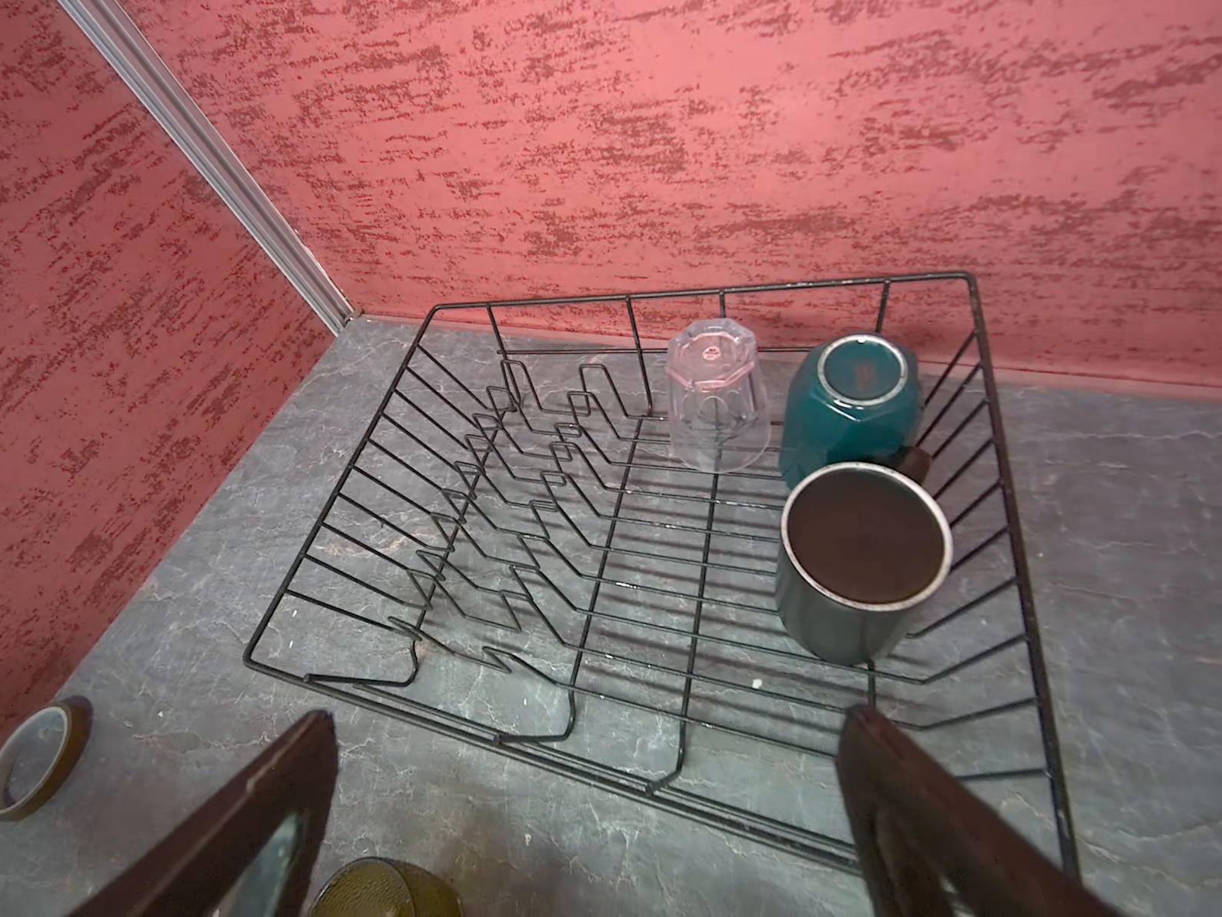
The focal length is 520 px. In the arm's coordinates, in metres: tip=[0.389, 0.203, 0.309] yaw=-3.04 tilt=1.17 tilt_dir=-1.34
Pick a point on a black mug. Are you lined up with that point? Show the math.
Black mug: at (864, 556)
Going straight down, the gripper lands at: (726, 846)
Error right in the picture ≈ 0.101 m
Error up in the picture ≈ 0.104 m
Picture right, in the arm's axes = (cos(yaw), sin(yaw)) = (cos(-3.04), sin(-3.04)) = (-0.995, -0.101)
Picture up, in the arm's axes = (-sin(yaw), cos(yaw)) = (0.101, -0.995)
Move = error right · picture right + error up · picture up = 0.101 · (-0.995, -0.101) + 0.104 · (0.101, -0.995) = (-0.090, -0.114) m
New position = tip + move = (0.389, 0.203) + (-0.090, -0.114) = (0.299, 0.089) m
Distance to move = √((-0.090)² + (-0.114)²) = 0.145 m
Lined up (within 0.02 m)? 0.145 ≥ 0.02, so no
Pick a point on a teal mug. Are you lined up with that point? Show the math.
Teal mug: at (851, 398)
Going straight down, the gripper lands at: (726, 846)
Error right in the picture ≈ 0.118 m
Error up in the picture ≈ 0.185 m
Picture right, in the arm's axes = (cos(yaw), sin(yaw)) = (cos(-3.04), sin(-3.04)) = (-0.995, -0.101)
Picture up, in the arm's axes = (-sin(yaw), cos(yaw)) = (0.101, -0.995)
Move = error right · picture right + error up · picture up = 0.118 · (-0.995, -0.101) + 0.185 · (0.101, -0.995) = (-0.099, -0.196) m
New position = tip + move = (0.389, 0.203) + (-0.099, -0.196) = (0.290, 0.007) m
Distance to move = √((-0.099)² + (-0.196)²) = 0.220 m
Lined up (within 0.02 m)? 0.220 ≥ 0.02, so no
